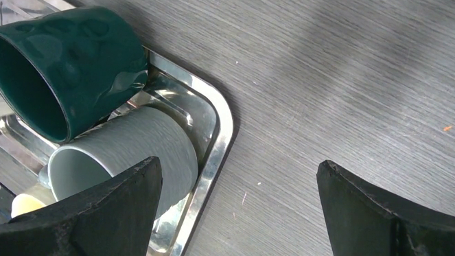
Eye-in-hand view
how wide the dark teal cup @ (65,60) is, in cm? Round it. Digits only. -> 11
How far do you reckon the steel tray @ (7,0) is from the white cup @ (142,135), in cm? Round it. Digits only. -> 24
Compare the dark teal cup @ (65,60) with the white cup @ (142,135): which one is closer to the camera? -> dark teal cup
